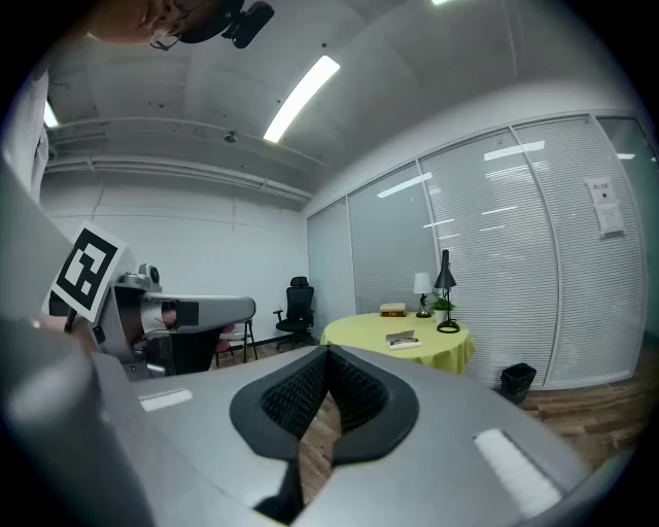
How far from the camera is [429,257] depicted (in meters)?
1.392

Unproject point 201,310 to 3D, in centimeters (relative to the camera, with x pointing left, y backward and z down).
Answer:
(11.4, -11.2, 3.9)

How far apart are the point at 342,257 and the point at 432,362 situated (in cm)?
186.5

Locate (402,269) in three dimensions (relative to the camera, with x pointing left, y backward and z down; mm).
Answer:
(-798, -1618, 31)

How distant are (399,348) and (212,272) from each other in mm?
2608

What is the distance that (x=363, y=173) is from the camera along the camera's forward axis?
6.528 feet

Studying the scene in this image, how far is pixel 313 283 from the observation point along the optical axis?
285.9cm

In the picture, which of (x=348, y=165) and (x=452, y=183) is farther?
(x=348, y=165)

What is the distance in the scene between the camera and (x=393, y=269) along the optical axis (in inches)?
66.59

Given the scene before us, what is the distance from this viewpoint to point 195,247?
6.412 feet

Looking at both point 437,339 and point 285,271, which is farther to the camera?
point 285,271

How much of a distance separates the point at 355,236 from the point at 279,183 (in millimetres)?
1566

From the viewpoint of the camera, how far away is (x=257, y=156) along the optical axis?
245.1 centimetres

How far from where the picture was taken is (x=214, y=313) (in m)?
0.121

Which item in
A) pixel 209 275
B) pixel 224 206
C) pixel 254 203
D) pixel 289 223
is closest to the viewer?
pixel 209 275

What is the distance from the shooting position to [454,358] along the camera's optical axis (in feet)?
1.819

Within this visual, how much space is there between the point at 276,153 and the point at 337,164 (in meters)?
1.087

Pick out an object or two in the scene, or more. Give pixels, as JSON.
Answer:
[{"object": "glasses case", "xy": [402, 340]}]
